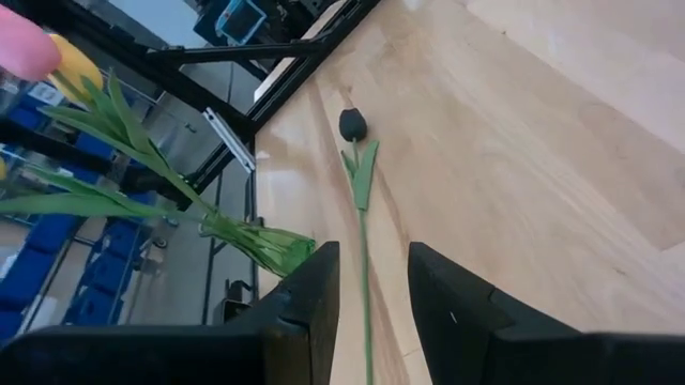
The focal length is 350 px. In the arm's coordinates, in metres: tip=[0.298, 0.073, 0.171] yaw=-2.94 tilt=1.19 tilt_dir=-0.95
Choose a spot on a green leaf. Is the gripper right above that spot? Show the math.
Green leaf: at (365, 172)
Spot straight below the gripper: (574, 351)
Gap right in the picture ≈ -0.145 m
Gap up in the picture ≈ 0.221 m
Picture right, in the arm's axes = (cos(yaw), sin(yaw)) = (cos(-2.94), sin(-2.94)) = (-0.980, -0.200)
Picture up, in the arm's axes = (-sin(yaw), cos(yaw)) = (0.200, -0.980)
Move = gap right × picture right + gap up × picture up = -0.145 × (-0.980, -0.200) + 0.221 × (0.200, -0.980) = (0.186, -0.188) m
Goal = tip + move = (0.298, 0.073) + (0.186, -0.188) = (0.484, -0.115) m
Distance to move = √(0.186² + (-0.188)²) = 0.264 m
Lined up (within 0.02 m)? 0.264 ≥ 0.02, so no
